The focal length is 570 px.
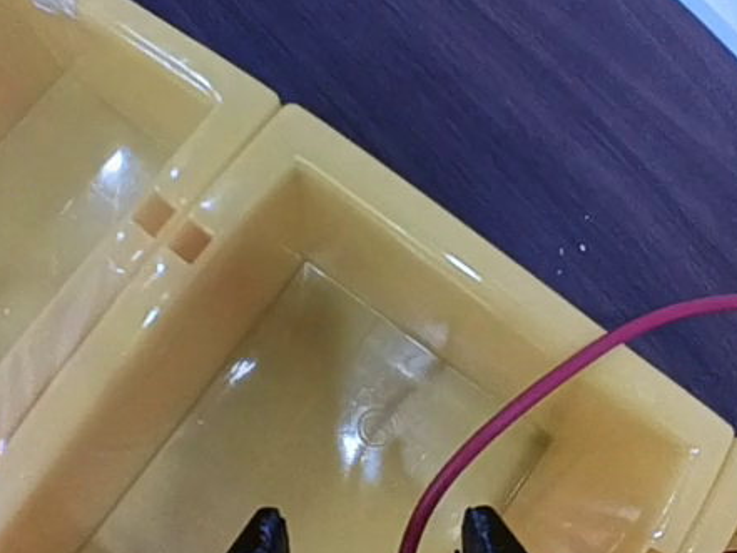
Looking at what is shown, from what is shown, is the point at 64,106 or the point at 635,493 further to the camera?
the point at 64,106

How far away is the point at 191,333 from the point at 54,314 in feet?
0.097

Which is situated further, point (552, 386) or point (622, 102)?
point (622, 102)

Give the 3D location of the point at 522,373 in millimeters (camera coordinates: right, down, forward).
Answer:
(36, 23, 128)

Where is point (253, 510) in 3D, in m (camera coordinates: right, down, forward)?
(-0.035, 0.072, 0.161)

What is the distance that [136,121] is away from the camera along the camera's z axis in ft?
0.591

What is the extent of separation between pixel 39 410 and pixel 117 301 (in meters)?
0.026

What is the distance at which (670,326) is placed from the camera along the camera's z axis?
187mm

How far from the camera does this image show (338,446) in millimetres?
168

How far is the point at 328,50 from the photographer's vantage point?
200 millimetres

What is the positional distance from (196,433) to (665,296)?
0.552 ft

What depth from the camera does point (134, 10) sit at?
110 mm

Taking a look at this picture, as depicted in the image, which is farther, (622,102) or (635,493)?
(622,102)

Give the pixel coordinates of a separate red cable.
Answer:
[505, 416]

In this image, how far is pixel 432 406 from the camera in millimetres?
172

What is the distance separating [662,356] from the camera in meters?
0.184

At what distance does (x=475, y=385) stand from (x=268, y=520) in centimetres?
9.7

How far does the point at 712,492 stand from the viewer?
0.097 meters
